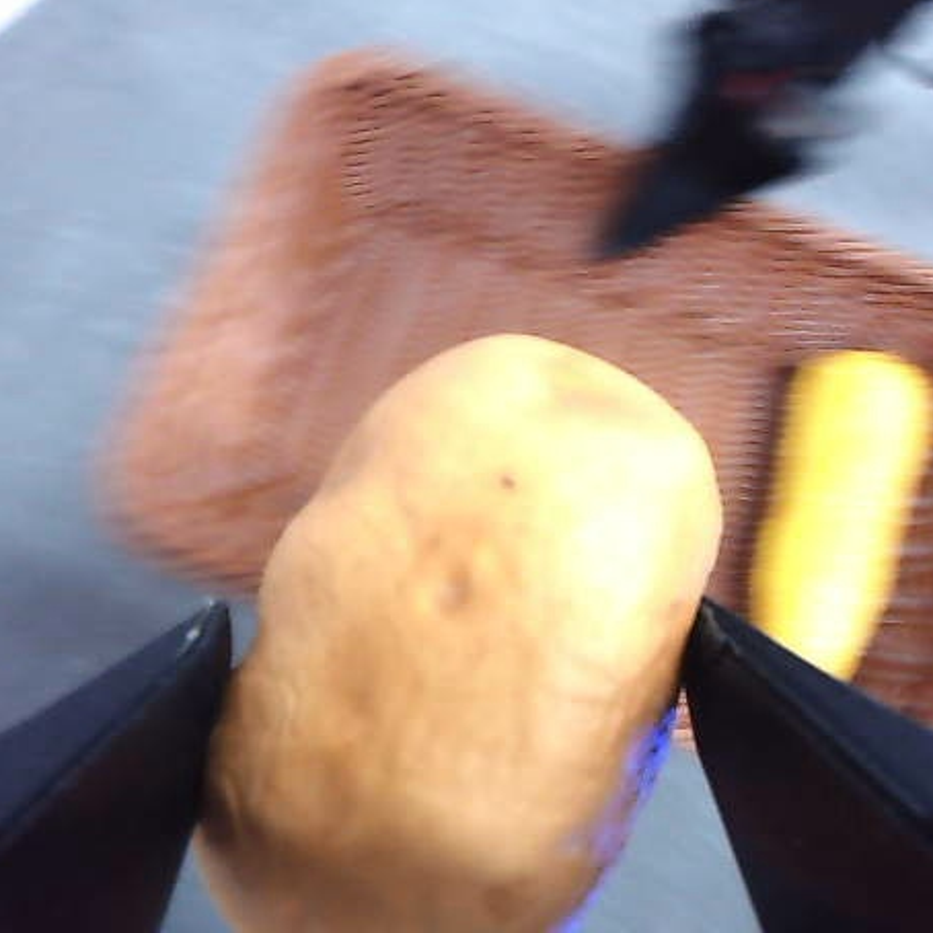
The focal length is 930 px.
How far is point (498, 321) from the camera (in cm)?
46.9
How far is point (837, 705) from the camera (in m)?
0.10
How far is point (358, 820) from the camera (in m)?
0.10
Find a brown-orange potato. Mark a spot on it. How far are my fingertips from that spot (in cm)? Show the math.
Where the fingertips would meet: at (455, 630), depth: about 13.3 cm
Brown-orange potato: at (473, 625), depth: about 10.2 cm
Ahead = object depth - fingertip depth = 10.2 - 13.3 = -3.1 cm
Right of the fingertips: about 0.2 cm
Down from the fingertips: about -0.7 cm
Straight-line distance = sqrt(ahead^2 + right^2 + down^2) = sqrt((-3.1)^2 + 0.2^2 + (-0.7)^2) = 3.2 cm
